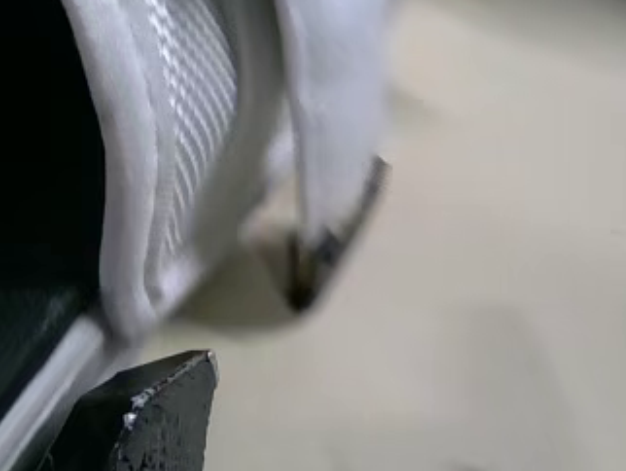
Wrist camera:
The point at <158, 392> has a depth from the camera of 77 mm.
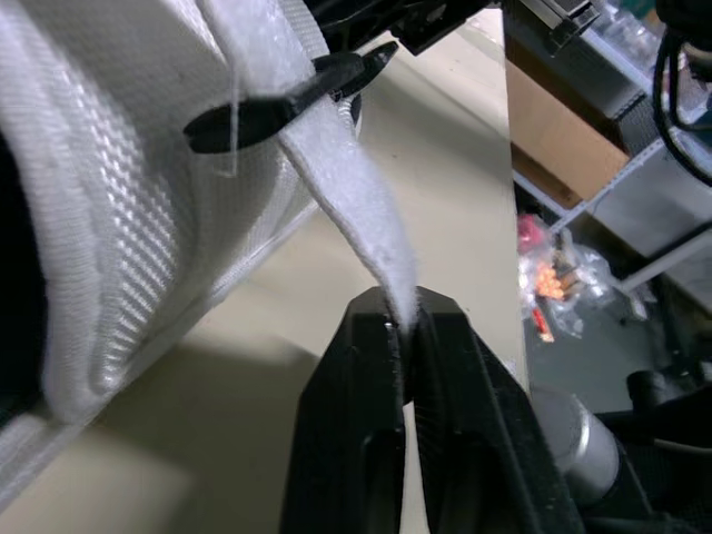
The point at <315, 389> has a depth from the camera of 66 mm.
